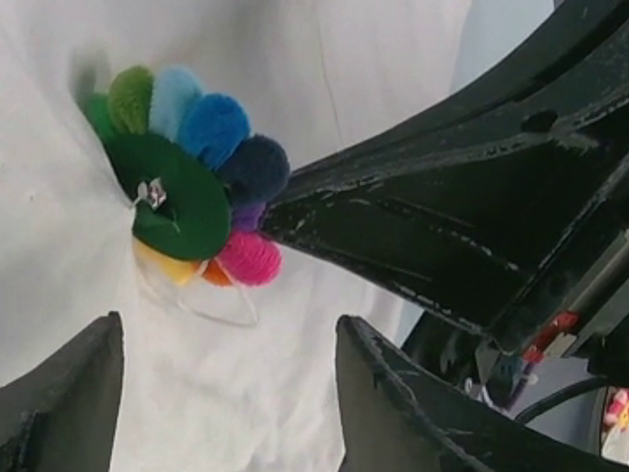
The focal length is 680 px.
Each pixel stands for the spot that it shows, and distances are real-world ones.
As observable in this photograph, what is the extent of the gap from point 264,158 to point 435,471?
0.116m

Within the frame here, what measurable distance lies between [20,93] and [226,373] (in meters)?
0.130

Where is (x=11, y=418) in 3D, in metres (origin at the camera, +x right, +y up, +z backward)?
(-0.040, -0.024, -0.086)

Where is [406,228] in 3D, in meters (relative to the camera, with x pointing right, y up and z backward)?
(0.026, 0.002, -0.206)

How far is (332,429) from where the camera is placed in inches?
12.60

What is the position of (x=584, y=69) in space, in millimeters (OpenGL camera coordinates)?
(72, 45, -194)

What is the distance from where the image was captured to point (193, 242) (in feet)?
0.637

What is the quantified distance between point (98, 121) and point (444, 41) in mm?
269

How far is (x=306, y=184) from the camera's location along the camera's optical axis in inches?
7.74

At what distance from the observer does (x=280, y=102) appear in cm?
27.7

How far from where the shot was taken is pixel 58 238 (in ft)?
0.621

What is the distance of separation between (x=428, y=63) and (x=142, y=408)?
0.259m

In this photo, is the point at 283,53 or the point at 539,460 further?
the point at 283,53

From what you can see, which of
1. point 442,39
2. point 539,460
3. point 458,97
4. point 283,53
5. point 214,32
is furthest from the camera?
point 442,39

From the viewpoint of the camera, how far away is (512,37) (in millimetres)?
517

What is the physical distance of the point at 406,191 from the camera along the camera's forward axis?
19.9 cm

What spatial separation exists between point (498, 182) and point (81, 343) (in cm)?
12.7

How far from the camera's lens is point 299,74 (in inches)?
11.29

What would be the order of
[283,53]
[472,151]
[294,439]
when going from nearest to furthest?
[472,151] → [283,53] → [294,439]

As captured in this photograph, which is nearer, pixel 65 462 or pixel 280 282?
pixel 65 462

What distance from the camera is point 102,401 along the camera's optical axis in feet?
0.408

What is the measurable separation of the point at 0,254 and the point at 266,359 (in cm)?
13.2

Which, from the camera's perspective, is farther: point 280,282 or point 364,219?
point 280,282
